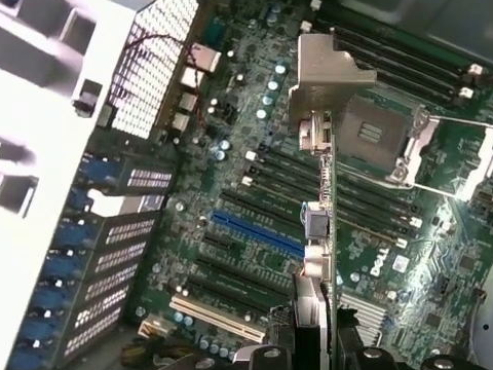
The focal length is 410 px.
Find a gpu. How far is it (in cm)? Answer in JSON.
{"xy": [314, 252], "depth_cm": 15.6}
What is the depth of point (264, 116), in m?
0.34
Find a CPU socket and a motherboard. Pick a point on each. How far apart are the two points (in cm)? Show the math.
CPU socket: pixel (384, 138), depth ≈ 34.7 cm
Motherboard: pixel (260, 189), depth ≈ 35.1 cm
Offset in the image plane ≈ 11.6 cm
Depth offset = 35.1 - 34.7 = 0.4 cm
Total distance = √(offset in the image plane² + depth offset²) = √(11.6² + 0.4²) = 11.6 cm
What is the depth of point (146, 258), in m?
0.36
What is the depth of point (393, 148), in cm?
34.7
